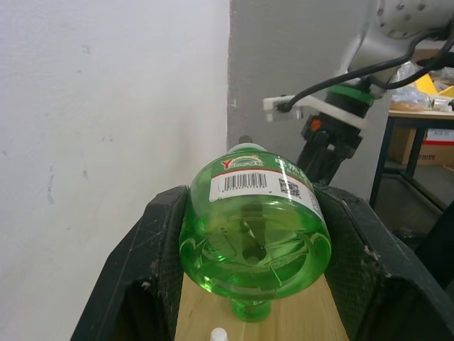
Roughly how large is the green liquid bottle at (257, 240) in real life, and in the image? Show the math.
Physical span ~ 4.7 cm
Edge pixels: (205, 167), (295, 293)
Span in pixels = sqrt((295 - 205)**2 + (293 - 167)**2) = 155 px
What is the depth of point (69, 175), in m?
0.16
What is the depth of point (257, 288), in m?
0.08
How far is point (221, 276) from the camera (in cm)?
8.3
